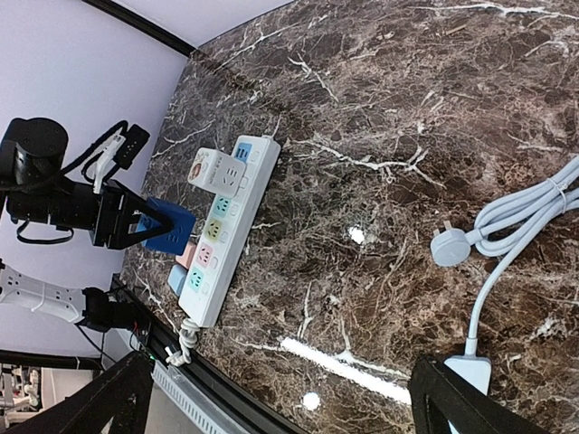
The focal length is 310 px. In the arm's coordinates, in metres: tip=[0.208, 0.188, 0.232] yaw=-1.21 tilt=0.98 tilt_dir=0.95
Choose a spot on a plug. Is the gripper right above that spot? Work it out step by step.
Plug: pixel (449, 246)
Going straight down, the gripper lands at: (434, 328)
Offset right in the image ≈ 0.027 m
Offset up in the image ≈ 0.071 m
Image right, in the arm's axes = (cos(yaw), sin(yaw)) = (cos(-1.21), sin(-1.21)) = (0.353, -0.936)
Image up, in the arm's axes = (-sin(yaw), cos(yaw)) = (0.936, 0.353)
Move = offset right × image right + offset up × image up = 0.027 × (0.353, -0.936) + 0.071 × (0.936, 0.353) = (0.076, 0.000) m
Target = tip + move = (0.208, 0.188) + (0.076, 0.000) = (0.284, 0.188) m
Length of the move = √(0.076² + 0.000²) = 0.076 m
Lined up (within 0.02 m)? 0.076 ≥ 0.02, so no
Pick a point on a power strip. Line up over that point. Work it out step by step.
Power strip: pixel (230, 219)
Going straight down, the gripper lands at: (434, 328)
Offset right in the image ≈ -0.261 m
Offset up in the image ≈ 0.160 m
Image right, in the arm's axes = (cos(yaw), sin(yaw)) = (cos(-1.21), sin(-1.21)) = (0.353, -0.936)
Image up, in the arm's axes = (-sin(yaw), cos(yaw)) = (0.936, 0.353)
Move = offset right × image right + offset up × image up = -0.261 × (0.353, -0.936) + 0.160 × (0.936, 0.353) = (0.058, 0.301) m
Target = tip + move = (0.208, 0.188) + (0.058, 0.301) = (0.266, 0.489) m
Length of the move = √(0.058² + 0.301²) = 0.307 m
Lined up before moving (within 0.02 m)? 0.307 ≥ 0.02, so no
